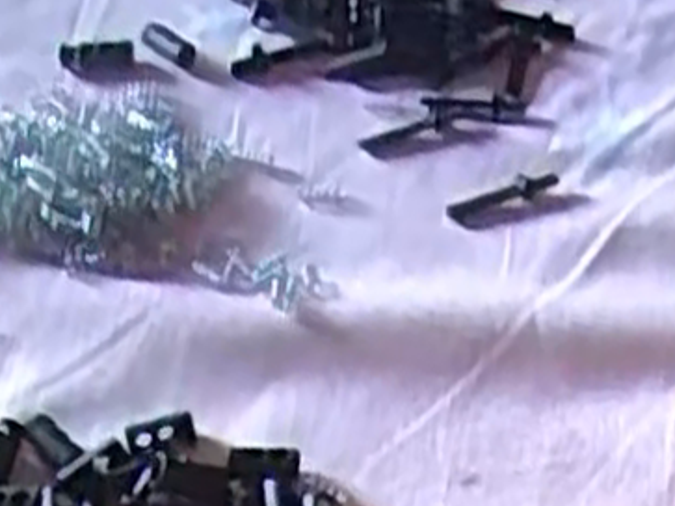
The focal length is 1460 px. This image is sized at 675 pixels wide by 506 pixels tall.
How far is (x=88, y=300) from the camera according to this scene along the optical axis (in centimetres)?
42.0

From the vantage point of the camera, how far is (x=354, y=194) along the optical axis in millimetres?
447

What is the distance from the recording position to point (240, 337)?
40.6 cm

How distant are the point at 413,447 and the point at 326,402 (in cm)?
2.7

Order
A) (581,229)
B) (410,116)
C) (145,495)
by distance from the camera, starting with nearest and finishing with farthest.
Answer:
(145,495) < (581,229) < (410,116)

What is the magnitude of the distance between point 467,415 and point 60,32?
21.8cm

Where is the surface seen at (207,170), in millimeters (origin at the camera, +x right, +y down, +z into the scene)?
(-40, -26, 452)

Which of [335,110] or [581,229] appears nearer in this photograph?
[581,229]

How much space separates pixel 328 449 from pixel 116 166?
0.122 meters

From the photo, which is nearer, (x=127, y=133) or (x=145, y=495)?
(x=145, y=495)

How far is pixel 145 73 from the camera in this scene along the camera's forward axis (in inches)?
19.59

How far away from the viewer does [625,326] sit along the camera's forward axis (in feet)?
1.298

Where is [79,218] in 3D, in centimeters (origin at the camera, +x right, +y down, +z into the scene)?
(-7.6, -1.0, 43.2)

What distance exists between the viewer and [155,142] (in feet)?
1.509

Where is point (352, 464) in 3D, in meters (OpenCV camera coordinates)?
(0.004, 0.054, 0.378)

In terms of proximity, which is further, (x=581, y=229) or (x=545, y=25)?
(x=545, y=25)

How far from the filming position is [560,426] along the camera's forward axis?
38.2cm

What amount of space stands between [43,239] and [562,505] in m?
0.171

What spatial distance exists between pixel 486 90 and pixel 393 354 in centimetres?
11.3

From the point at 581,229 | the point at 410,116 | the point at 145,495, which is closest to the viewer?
the point at 145,495

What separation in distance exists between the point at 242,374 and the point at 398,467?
0.052 metres

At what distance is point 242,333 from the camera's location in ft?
1.335

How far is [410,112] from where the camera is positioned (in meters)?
0.469
